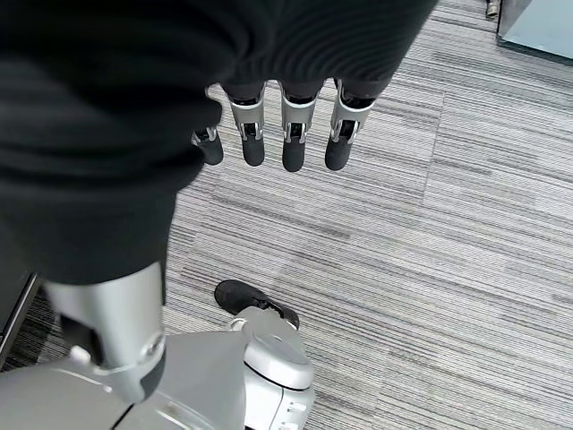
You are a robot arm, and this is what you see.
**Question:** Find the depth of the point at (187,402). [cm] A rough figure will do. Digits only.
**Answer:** 14

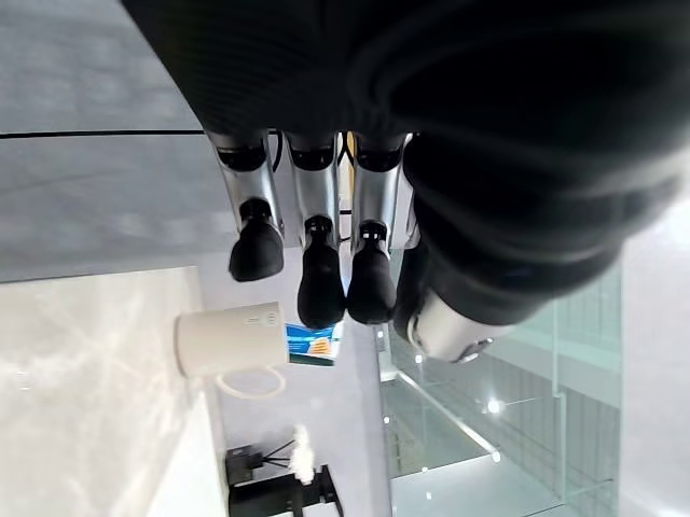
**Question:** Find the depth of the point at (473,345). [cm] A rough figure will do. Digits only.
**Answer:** 10

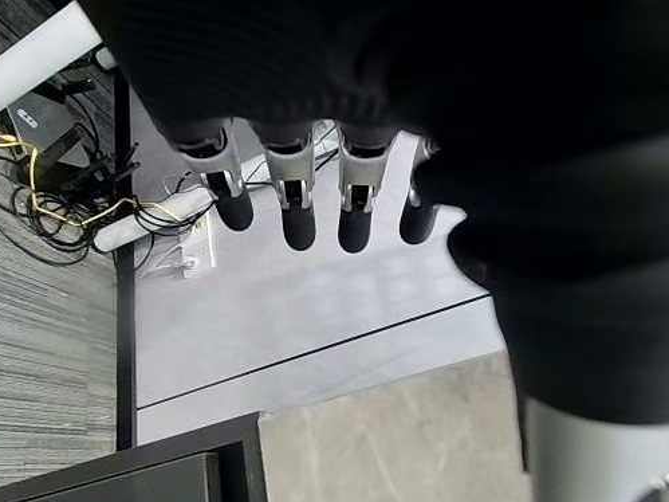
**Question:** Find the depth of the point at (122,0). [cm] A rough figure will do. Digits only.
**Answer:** 6

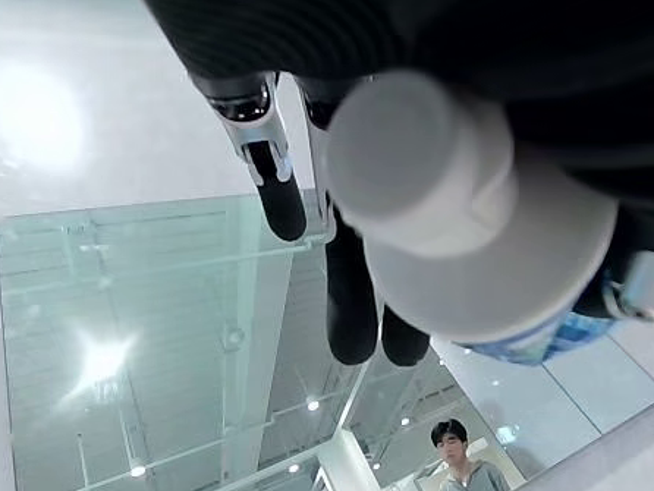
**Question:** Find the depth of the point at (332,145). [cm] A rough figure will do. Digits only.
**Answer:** 7

